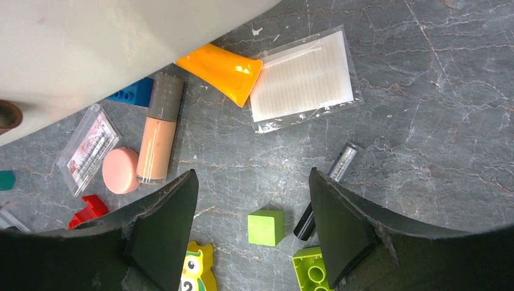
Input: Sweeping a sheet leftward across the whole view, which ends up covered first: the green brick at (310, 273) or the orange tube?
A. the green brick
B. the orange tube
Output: A
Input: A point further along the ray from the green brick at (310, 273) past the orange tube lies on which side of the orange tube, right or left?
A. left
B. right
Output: A
